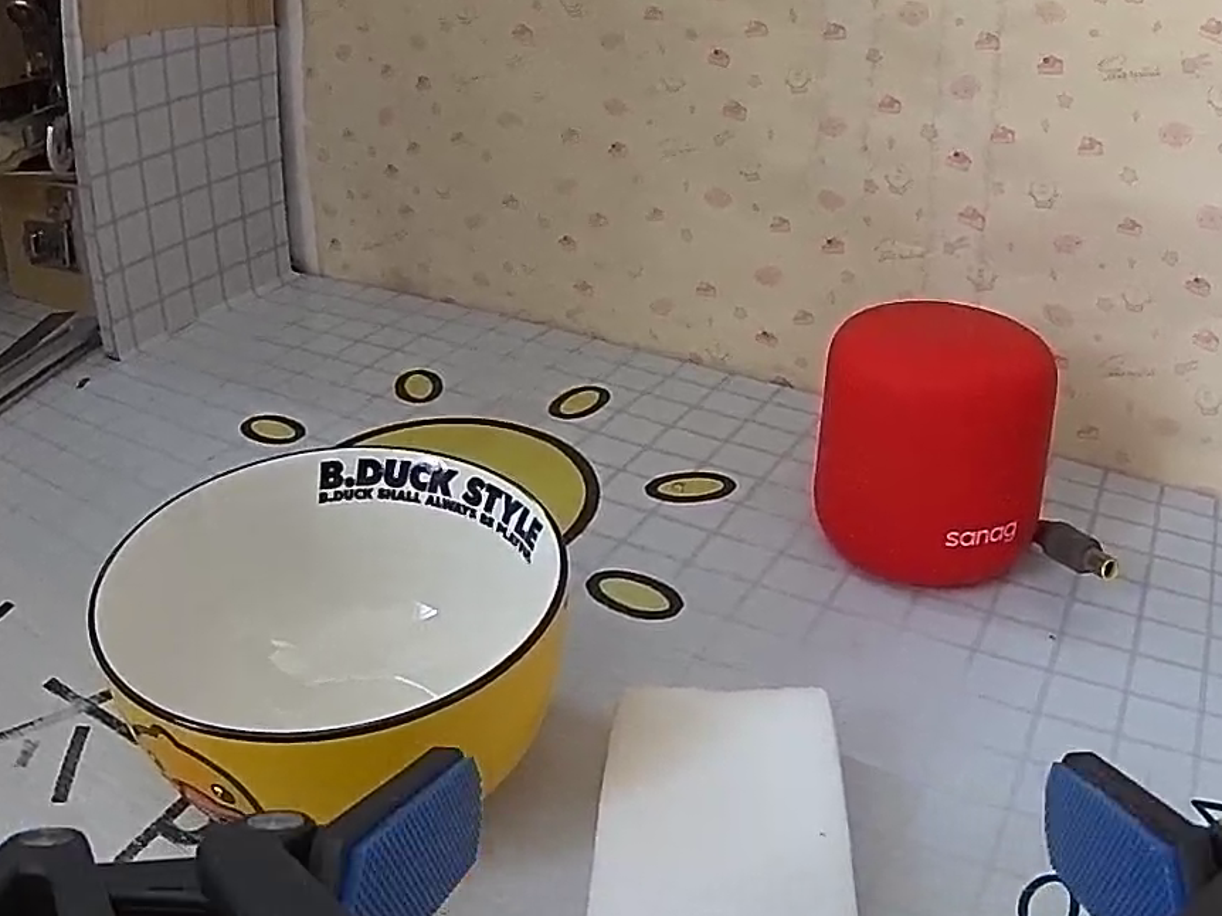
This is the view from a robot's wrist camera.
Where should a robot be, left or right of the yellow bowl @ (306, 621), to pull it away from the side edge of the picture it's nearest?
=> Right.
The red cylindrical speaker would fall on which page of a book spread, left or right, if the image is printed mirrored?
=> Left.
Compared with the left side of the image, does the right side show less or more of the red cylindrical speaker?
=> More.
